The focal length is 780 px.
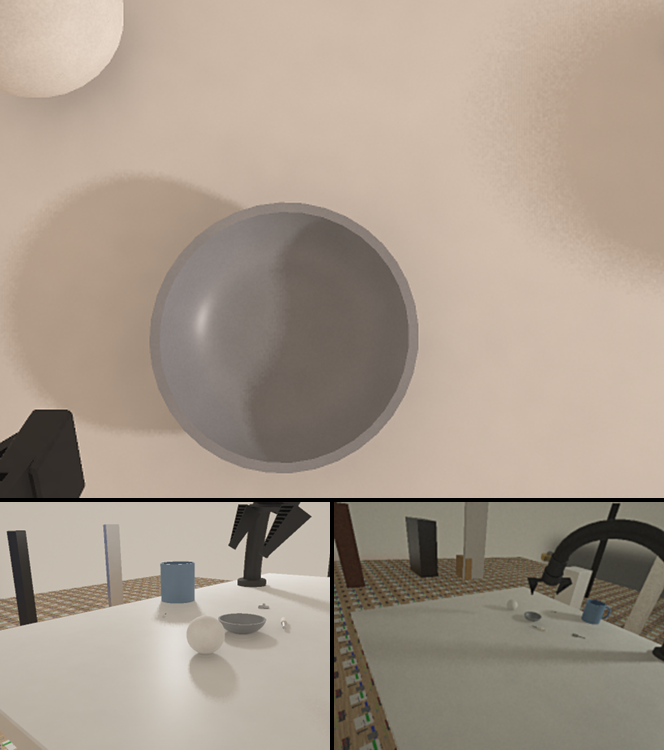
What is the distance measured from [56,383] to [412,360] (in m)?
0.12

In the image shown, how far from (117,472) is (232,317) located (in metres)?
0.06

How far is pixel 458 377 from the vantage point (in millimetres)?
262

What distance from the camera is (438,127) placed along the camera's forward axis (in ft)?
0.88

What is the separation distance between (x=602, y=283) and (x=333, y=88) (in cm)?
11.5

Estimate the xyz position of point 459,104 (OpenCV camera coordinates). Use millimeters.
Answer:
(44, -50, 269)

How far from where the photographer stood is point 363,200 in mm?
266

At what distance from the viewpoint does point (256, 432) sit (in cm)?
24.9

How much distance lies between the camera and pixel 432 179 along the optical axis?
267 mm

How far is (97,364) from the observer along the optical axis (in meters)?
0.26

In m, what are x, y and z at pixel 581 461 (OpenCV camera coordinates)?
(0.083, 0.071, 0.260)

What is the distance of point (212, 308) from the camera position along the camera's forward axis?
10.12 inches

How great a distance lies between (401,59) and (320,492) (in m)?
0.15

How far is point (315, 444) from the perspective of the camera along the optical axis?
244mm

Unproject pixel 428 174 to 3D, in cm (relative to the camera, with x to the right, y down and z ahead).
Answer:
(3.3, -2.6, 26.7)

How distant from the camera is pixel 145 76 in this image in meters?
0.27
